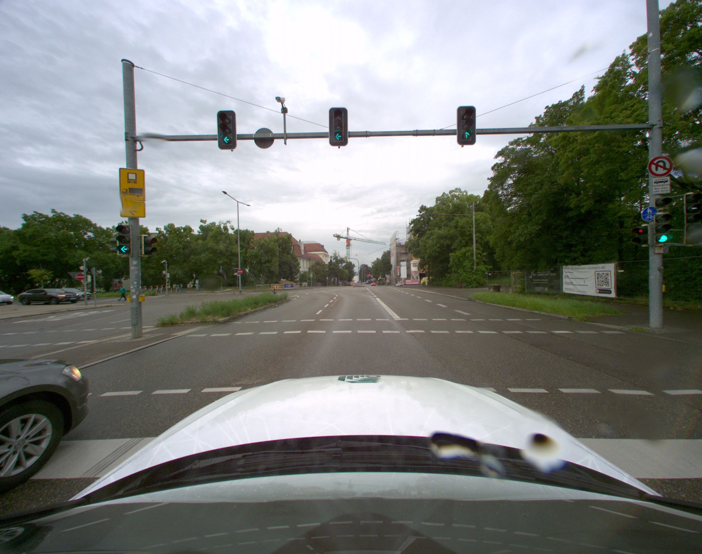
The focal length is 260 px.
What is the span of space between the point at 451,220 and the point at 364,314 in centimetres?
3280

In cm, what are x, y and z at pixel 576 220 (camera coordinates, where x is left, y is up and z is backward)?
(-1249, 310, -1488)

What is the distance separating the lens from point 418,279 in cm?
7016

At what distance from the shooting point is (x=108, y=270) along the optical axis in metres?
50.4

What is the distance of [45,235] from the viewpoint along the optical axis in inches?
1545

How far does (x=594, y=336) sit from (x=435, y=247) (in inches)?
1243

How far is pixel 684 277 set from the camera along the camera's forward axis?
418 inches

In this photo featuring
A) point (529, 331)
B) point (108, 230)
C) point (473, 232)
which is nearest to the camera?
point (529, 331)

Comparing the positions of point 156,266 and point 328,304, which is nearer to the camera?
point 328,304

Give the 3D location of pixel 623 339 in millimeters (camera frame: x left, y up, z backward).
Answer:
(-6551, -1538, -6425)

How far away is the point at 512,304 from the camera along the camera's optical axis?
43.9 ft

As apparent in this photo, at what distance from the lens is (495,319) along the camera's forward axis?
9402 millimetres

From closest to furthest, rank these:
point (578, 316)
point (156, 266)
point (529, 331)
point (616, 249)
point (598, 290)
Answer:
1. point (529, 331)
2. point (578, 316)
3. point (598, 290)
4. point (616, 249)
5. point (156, 266)

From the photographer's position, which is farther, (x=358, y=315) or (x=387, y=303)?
(x=387, y=303)

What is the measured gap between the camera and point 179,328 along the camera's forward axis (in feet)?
29.3

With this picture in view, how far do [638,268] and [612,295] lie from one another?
3375 mm

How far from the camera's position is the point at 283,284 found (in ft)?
154

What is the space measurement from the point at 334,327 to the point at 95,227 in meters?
59.3

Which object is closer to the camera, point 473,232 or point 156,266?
point 473,232

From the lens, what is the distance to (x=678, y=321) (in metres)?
7.99

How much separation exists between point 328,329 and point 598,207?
48.5 feet

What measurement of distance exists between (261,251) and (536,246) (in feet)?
145

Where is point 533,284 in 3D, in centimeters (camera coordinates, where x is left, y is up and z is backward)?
(-1321, -69, -1958)
